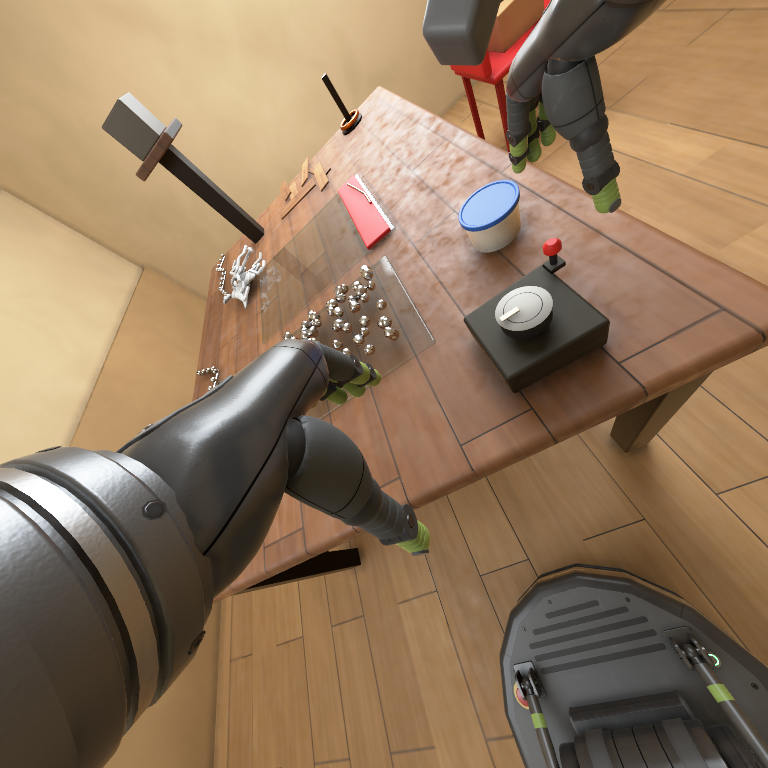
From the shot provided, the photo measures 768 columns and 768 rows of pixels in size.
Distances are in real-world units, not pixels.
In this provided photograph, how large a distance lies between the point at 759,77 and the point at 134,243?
12.599ft

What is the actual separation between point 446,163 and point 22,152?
292.0cm

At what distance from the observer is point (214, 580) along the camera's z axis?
64 mm

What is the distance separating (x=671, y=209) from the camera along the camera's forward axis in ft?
3.549

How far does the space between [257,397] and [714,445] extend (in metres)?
1.226

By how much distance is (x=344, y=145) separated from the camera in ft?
3.983

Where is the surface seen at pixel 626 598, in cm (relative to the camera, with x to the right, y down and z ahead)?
(53.8, 47.6, 61.0)

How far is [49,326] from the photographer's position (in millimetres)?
1706

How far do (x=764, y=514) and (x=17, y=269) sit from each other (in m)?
3.590

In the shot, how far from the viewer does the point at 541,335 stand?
37.6 centimetres

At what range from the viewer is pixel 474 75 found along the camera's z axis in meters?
1.351

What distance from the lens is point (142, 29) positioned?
1.597 m

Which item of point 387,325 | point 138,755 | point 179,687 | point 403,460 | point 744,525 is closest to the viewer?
point 403,460

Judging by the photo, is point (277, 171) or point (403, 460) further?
point (277, 171)

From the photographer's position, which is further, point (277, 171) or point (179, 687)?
point (277, 171)

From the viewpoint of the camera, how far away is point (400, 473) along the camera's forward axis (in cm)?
48.1

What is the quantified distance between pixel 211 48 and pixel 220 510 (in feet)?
9.442

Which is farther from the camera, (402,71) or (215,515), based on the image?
(402,71)

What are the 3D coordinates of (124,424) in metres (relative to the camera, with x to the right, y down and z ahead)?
(-1.606, 0.251, 1.704)

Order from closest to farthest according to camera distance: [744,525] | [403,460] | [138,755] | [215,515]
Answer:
1. [215,515]
2. [403,460]
3. [744,525]
4. [138,755]

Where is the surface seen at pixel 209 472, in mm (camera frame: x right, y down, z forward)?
(-42, 21, 66)

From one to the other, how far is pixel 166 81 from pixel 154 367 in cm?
186.5

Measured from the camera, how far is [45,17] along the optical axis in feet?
4.879
